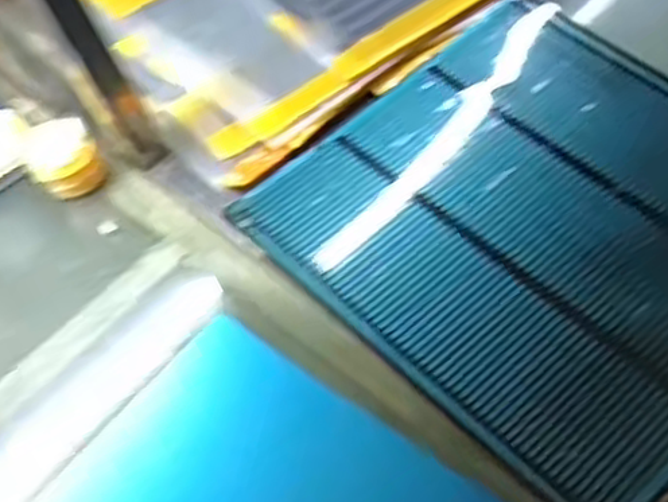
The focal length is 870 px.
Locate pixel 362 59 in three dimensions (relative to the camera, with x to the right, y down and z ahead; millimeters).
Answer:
(28, -164, 772)

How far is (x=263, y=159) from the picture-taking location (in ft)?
2.44

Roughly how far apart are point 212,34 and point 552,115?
1.062ft

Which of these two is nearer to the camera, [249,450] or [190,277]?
[249,450]

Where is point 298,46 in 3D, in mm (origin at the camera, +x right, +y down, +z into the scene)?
(-27, -178, 795)

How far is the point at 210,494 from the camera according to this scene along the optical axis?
1.931ft

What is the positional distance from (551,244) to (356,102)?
22.6 centimetres

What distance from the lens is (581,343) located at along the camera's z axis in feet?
1.95

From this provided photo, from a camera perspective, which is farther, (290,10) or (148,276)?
(290,10)

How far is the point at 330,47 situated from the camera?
0.78 m

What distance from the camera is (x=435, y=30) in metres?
0.78

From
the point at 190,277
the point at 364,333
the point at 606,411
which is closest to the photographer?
the point at 606,411

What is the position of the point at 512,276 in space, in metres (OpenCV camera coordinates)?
(0.133, 0.019, 0.637)

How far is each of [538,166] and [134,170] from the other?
33.5 cm

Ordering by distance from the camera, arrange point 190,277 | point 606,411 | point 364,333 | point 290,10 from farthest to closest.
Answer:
point 290,10
point 190,277
point 364,333
point 606,411

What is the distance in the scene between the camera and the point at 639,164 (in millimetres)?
663

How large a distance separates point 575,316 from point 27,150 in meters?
0.45

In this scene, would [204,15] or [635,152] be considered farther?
[204,15]

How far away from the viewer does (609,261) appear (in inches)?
24.54

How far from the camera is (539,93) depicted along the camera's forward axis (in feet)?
2.43

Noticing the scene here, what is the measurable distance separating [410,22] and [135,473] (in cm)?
43.9

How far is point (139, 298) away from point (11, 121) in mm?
195

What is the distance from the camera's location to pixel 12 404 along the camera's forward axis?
0.67 meters
